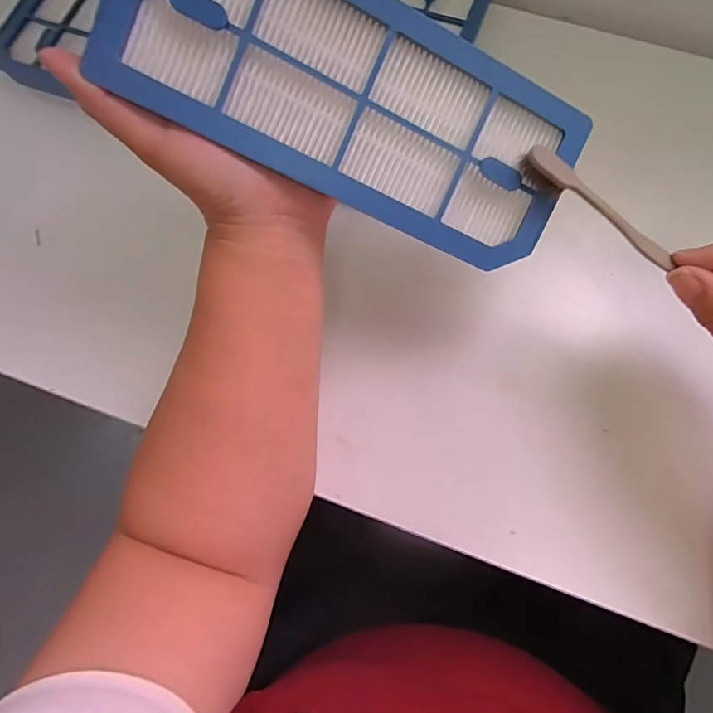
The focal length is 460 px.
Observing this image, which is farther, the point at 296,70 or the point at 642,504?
the point at 642,504

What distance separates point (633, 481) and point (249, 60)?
0.302 metres

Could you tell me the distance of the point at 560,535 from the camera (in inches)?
10.92

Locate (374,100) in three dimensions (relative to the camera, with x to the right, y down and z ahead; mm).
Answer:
(9, -116, 200)

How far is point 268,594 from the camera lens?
0.888 ft

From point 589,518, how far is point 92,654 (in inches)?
9.93

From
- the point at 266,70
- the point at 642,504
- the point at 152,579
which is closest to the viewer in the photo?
the point at 266,70

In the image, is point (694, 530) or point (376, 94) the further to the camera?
point (694, 530)

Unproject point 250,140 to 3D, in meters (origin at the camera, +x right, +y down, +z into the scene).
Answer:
(-0.045, -0.096, 0.204)

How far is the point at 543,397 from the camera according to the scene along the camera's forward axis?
291 millimetres

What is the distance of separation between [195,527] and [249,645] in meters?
0.068

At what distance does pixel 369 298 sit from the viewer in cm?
32.1

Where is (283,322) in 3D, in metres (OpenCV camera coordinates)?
(-0.034, -0.018, 0.235)

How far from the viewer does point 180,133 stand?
0.200 m

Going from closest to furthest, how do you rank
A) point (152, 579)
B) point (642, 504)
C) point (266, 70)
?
point (266, 70)
point (152, 579)
point (642, 504)

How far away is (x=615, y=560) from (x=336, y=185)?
264 mm

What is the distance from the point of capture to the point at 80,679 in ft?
0.619

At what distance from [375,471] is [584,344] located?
0.521 ft

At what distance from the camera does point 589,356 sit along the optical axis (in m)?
0.285

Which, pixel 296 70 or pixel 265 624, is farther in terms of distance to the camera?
pixel 265 624

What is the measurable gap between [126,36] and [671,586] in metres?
0.382

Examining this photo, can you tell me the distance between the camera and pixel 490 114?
205mm

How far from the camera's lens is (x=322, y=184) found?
0.210 meters
